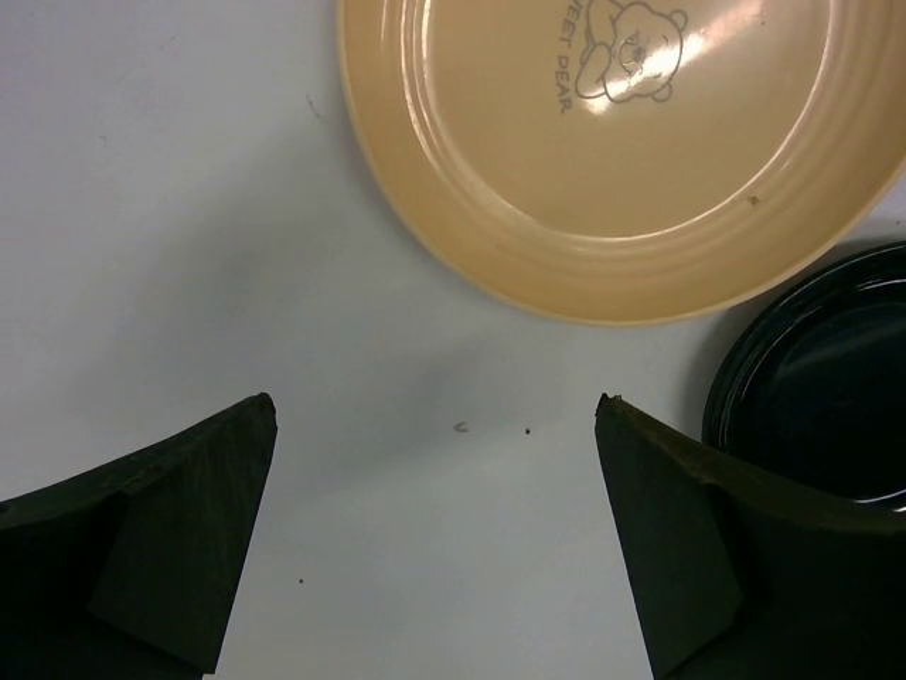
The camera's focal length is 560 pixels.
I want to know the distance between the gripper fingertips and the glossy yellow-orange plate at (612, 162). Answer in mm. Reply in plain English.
From the end effector fingertips to the glossy yellow-orange plate at (612, 162) it is 125 mm.
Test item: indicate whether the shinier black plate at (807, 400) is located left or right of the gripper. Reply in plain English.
Measured against the claw, the shinier black plate at (807, 400) lies right.
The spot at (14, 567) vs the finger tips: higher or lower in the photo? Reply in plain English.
The spot at (14, 567) is lower in the photo.
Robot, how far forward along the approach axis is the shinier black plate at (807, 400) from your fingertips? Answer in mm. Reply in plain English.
The approach-axis offset between the TCP and the shinier black plate at (807, 400) is 50 mm.
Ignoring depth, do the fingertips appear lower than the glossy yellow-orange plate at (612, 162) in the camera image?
Yes.
